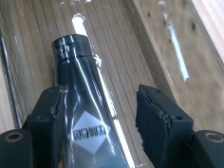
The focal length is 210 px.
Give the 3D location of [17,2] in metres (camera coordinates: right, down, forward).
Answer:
(-0.112, -0.097, 0.234)

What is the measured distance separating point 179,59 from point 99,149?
11.4 centimetres

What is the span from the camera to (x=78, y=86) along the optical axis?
0.178m

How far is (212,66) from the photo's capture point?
0.569ft

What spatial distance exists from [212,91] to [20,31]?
0.200 meters

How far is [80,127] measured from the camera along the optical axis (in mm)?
171

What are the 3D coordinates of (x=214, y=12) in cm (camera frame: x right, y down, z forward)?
(12.5, -8.8, 27.6)

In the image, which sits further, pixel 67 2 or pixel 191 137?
pixel 67 2

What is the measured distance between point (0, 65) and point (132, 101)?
0.147m

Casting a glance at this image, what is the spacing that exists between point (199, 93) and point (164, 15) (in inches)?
3.22

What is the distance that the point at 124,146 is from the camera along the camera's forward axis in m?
0.208

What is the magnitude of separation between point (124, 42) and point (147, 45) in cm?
2.6

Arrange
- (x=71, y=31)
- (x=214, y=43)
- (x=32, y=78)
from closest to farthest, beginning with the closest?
(x=32, y=78)
(x=71, y=31)
(x=214, y=43)

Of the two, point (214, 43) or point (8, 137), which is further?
point (214, 43)

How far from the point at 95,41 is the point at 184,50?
3.70 inches

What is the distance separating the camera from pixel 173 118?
0.246ft

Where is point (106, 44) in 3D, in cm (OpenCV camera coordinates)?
(-0.7, -4.5, 23.7)

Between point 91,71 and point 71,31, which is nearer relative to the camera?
point 91,71

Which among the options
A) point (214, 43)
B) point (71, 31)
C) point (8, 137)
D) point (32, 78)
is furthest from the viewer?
point (214, 43)

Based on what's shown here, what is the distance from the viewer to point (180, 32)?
0.644 ft

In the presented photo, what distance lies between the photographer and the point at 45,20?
233 mm

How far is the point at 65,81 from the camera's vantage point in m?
0.180

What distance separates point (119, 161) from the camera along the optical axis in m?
0.165
